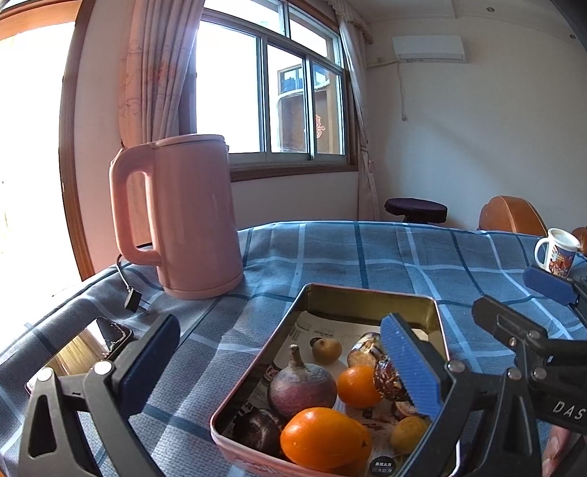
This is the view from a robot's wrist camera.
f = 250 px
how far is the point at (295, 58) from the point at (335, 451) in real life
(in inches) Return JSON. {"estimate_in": 82.8}
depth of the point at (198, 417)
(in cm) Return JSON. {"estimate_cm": 13.8}
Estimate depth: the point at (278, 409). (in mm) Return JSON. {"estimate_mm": 131}
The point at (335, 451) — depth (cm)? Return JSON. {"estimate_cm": 8.0}
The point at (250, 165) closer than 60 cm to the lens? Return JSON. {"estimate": false}
